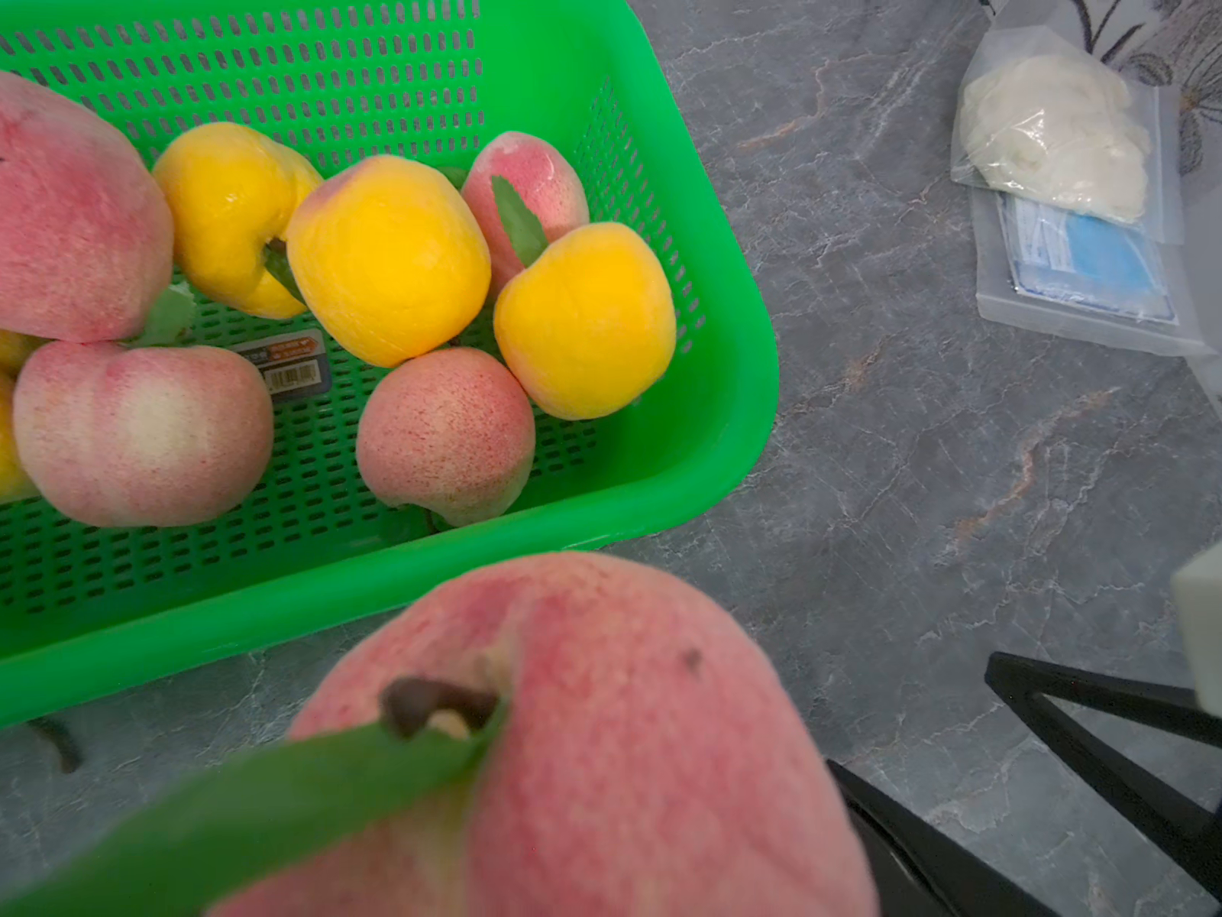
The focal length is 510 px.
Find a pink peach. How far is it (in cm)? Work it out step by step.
Pixel: (145, 431)
Endpoints: (140, 525), (146, 348)
Apparent size = √((146 − 140)² + (525 − 348)²) = 177 px
True size ≈ 6.0 cm
Distance from the camera = focal length × true size / apparent size = 510 × 6.0 / 177 = 17.3 cm
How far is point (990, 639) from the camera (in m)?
0.266
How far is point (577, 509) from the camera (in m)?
0.159
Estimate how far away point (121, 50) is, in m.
0.226
